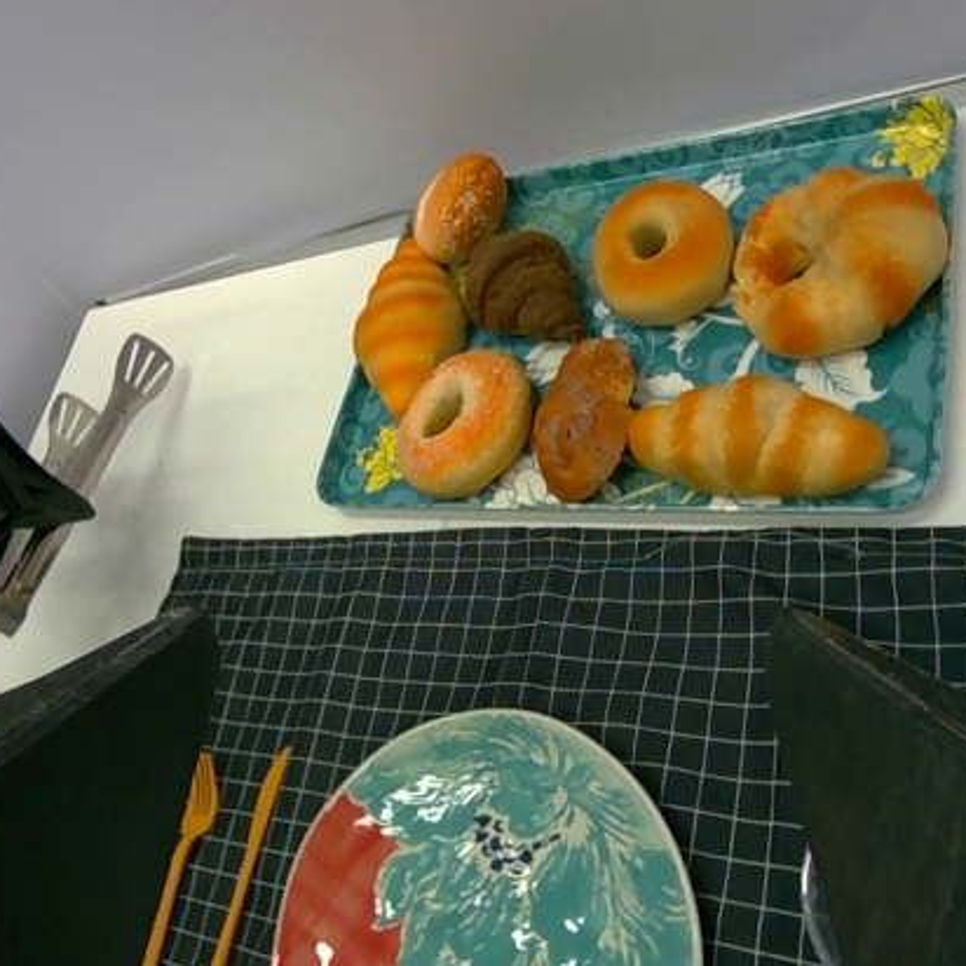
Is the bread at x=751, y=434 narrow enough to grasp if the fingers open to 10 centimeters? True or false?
True
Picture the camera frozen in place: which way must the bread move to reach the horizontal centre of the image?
Left
